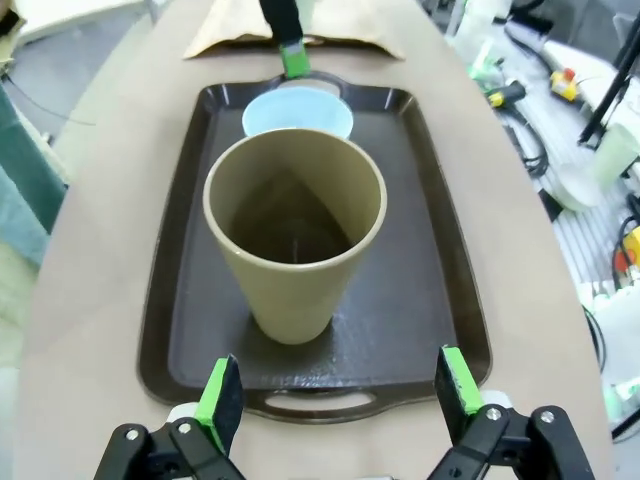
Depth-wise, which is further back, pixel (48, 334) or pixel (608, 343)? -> pixel (608, 343)
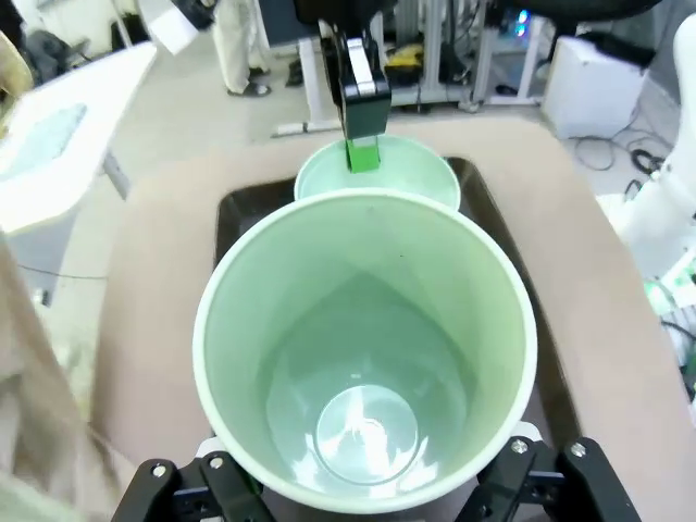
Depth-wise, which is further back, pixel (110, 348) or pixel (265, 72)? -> pixel (265, 72)
